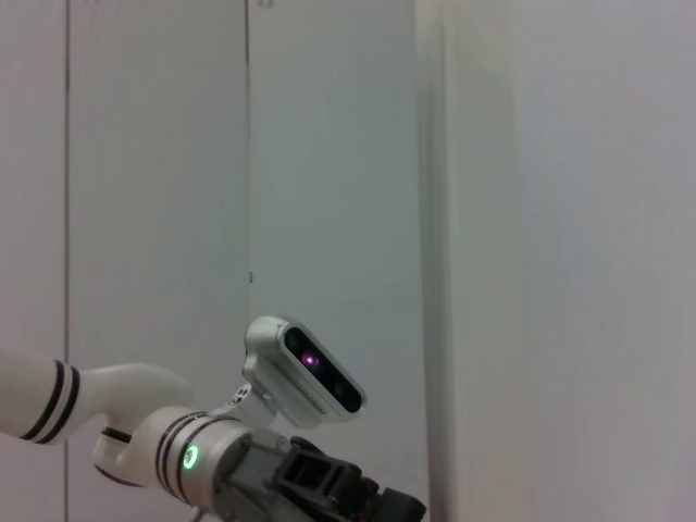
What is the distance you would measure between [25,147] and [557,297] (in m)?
1.095

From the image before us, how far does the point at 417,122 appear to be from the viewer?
1.298 meters

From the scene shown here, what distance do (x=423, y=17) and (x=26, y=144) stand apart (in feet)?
2.749

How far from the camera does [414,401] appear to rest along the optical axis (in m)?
1.277

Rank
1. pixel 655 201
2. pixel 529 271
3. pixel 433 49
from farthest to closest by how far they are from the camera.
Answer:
pixel 433 49
pixel 529 271
pixel 655 201

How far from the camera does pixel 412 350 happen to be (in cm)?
128.1

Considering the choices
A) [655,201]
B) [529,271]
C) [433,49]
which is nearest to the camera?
[655,201]

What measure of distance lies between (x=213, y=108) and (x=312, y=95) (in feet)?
0.699

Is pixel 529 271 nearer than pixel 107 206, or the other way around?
pixel 529 271

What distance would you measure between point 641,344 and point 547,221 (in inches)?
9.04

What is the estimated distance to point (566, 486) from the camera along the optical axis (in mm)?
819

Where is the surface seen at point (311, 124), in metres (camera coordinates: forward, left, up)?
(1.319, 0.088, 0.277)

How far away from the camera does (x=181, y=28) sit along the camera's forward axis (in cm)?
136.5

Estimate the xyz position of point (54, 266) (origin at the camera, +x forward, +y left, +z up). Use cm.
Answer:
(135.4, 61.2, -0.8)

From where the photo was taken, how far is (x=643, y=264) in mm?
659

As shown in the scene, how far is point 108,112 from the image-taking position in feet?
4.468

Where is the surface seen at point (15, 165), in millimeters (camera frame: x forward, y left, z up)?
(1349, 688, 197)

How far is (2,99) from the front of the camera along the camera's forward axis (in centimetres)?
134.8

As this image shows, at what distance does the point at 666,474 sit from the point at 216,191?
100.2cm

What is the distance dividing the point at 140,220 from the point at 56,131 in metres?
0.247

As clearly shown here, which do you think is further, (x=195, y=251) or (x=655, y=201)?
(x=195, y=251)

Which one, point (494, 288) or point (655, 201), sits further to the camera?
point (494, 288)

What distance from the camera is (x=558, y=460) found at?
2.751 feet
